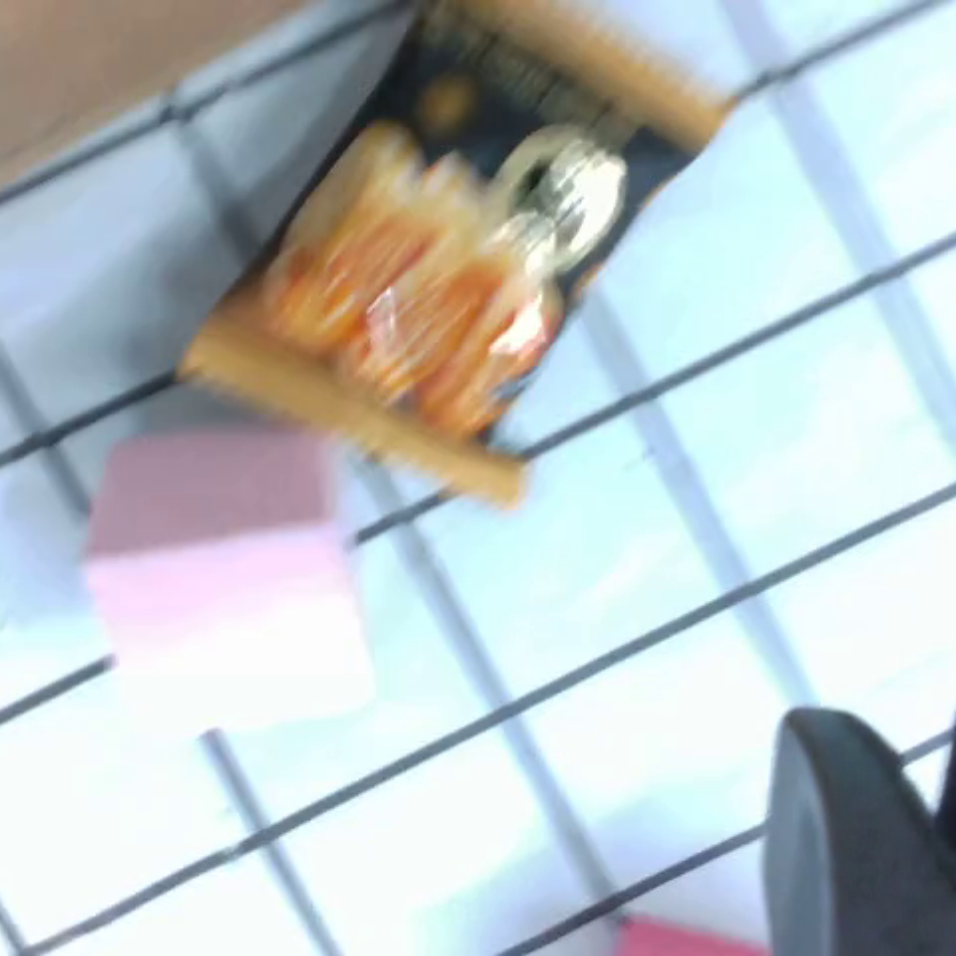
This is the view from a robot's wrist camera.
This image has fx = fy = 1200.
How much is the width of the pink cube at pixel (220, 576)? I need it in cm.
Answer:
3.7 cm.
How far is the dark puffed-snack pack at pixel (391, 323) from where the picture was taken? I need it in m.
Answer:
0.191 m.
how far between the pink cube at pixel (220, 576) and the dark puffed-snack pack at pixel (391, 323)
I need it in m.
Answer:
0.049 m.
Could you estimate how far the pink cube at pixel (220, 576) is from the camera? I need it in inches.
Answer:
7.0 in.
